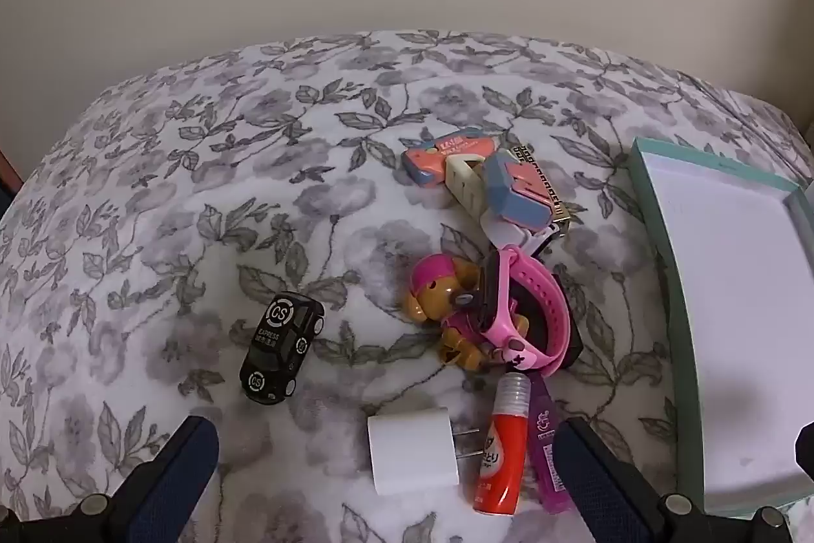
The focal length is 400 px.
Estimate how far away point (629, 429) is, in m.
0.195
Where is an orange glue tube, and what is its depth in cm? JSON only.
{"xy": [500, 470], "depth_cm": 17.7}
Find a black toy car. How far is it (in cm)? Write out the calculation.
Pixel: (289, 324)
Edges: (255, 401), (304, 296)
Size in pixels = sqrt((304 - 255)**2 + (401 - 296)**2) = 116 px
Physical size ~ 7.0 cm
Distance from the camera = focal length * physical size / size in pixels = 400 * 7.0 / 116 = 24.1 cm
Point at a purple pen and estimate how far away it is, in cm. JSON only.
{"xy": [544, 417], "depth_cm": 19.8}
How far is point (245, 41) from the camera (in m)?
0.510
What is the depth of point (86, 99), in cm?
63.4
